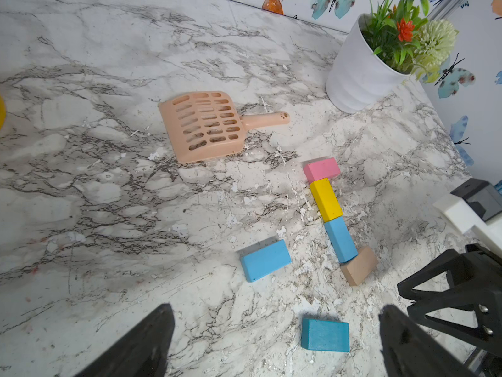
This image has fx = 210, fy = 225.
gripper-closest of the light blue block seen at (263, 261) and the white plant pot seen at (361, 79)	the light blue block
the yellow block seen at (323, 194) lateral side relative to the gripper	right
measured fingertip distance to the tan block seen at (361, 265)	25.1 cm
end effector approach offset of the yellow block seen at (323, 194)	22.2 cm
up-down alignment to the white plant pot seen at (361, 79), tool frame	8.6 cm up
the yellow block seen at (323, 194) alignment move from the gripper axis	7.4 cm to the right / 6.0 cm down
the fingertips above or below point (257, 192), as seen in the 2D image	below
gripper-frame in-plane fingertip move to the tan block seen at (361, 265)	12.5 cm to the right / 13.9 cm down
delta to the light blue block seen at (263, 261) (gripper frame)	1.4 cm to the left / 9.4 cm down / 12.8 cm forward
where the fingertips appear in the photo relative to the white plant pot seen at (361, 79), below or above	below
